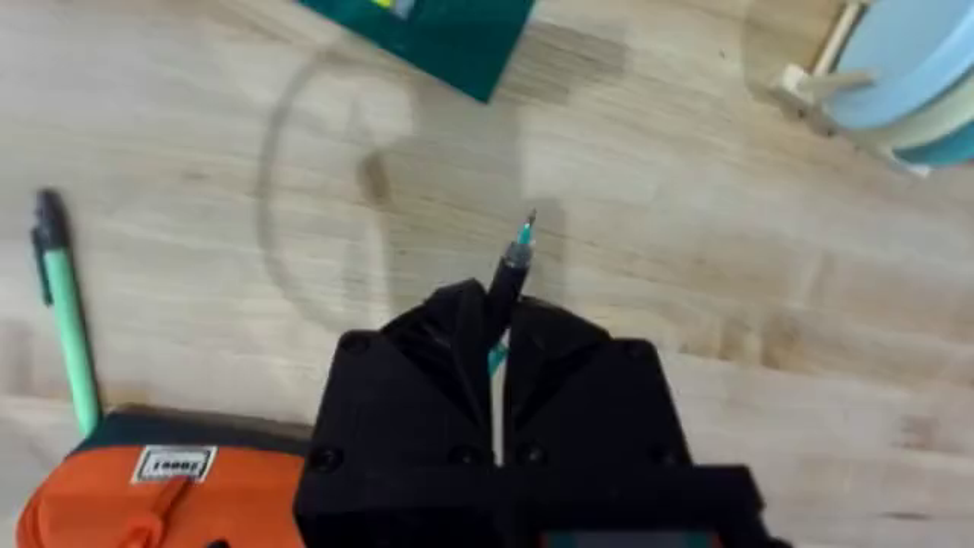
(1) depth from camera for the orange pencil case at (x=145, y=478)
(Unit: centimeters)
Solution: It's about 28.3 cm away.
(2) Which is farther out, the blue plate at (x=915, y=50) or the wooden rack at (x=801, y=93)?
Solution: The more distant is the wooden rack.
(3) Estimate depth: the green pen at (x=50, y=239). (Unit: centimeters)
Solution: It's roughly 29.6 cm from the lens.
